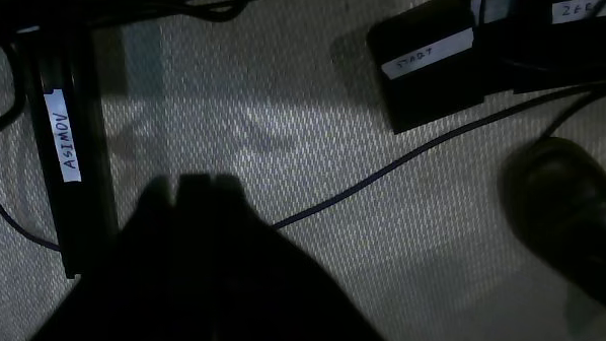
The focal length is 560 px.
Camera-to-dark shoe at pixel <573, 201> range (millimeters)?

622 mm or so.

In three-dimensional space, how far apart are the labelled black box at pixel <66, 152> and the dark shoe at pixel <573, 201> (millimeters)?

About 527 mm.

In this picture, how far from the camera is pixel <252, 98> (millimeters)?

567 mm.

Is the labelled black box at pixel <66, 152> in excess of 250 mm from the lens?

Yes.

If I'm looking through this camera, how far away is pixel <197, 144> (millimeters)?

Looks like 579 mm.

